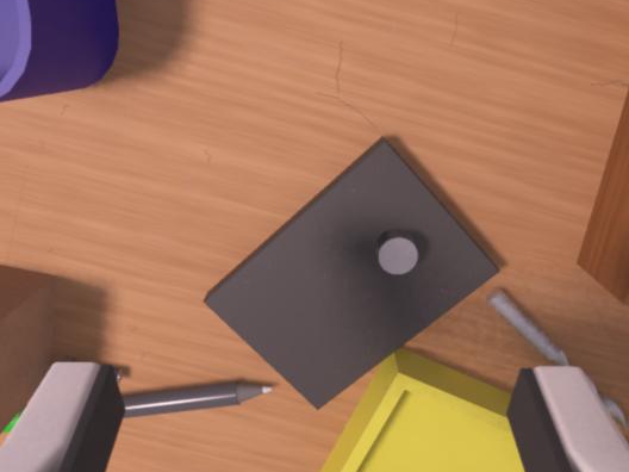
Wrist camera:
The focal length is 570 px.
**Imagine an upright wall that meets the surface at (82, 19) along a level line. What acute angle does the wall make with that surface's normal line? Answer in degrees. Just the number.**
90

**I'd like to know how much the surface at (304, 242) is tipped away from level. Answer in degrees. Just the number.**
0

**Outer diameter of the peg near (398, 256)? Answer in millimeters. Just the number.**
13

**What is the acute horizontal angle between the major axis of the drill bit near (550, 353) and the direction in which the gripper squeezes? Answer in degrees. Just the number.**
44

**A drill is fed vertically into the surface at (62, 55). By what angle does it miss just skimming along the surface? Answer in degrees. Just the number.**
0

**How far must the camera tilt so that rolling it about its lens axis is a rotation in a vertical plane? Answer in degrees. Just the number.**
72

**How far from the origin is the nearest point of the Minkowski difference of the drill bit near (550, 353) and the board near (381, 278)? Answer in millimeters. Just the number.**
8

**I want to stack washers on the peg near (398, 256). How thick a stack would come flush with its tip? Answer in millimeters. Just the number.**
11

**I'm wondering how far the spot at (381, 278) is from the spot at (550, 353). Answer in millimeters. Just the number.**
73

